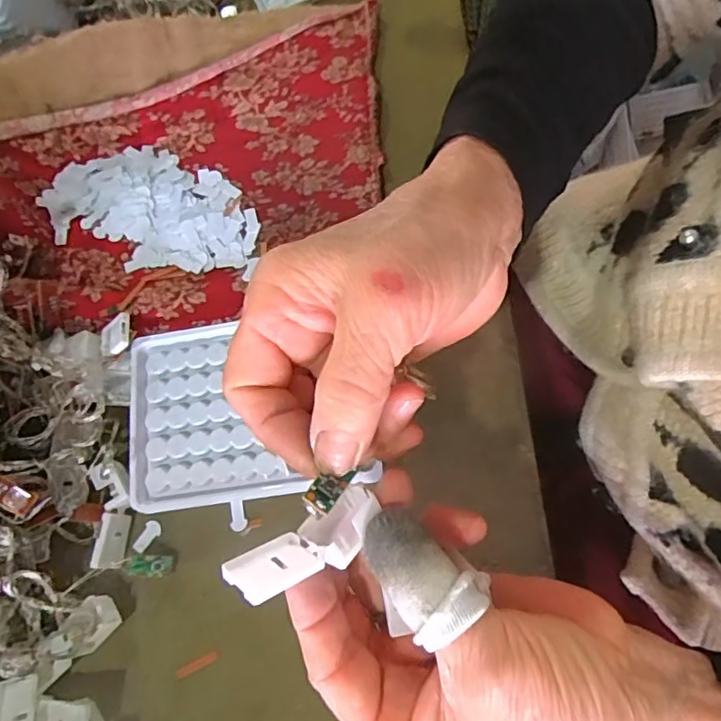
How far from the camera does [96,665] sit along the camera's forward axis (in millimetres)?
277

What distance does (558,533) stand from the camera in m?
0.36

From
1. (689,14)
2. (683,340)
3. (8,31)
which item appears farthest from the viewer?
(8,31)

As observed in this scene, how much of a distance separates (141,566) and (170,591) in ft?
0.07

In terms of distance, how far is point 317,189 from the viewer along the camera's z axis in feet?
1.13

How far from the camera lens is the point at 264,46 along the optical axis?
364mm

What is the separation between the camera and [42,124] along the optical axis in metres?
0.34

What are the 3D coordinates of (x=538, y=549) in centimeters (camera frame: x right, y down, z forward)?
(8.7, 9.2, 27.2)

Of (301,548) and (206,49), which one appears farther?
(206,49)

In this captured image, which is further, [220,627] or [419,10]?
[419,10]

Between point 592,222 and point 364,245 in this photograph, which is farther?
point 592,222

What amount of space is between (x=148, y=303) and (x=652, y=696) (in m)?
0.29

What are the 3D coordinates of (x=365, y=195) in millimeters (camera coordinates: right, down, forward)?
(3, -99, 337)

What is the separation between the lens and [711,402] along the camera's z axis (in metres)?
0.23

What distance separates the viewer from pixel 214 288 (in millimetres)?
322

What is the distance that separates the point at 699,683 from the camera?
19.6cm

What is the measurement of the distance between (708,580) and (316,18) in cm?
41.2

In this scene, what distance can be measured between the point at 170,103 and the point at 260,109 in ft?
0.19

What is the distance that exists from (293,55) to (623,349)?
0.28 metres

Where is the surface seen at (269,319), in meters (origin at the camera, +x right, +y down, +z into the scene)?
(-0.030, -0.014, 0.185)

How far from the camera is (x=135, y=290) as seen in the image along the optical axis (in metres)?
0.32

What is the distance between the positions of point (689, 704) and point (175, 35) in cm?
42.6

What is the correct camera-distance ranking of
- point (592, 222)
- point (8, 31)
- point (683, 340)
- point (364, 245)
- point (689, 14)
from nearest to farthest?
point (364, 245) < point (683, 340) < point (689, 14) < point (8, 31) < point (592, 222)
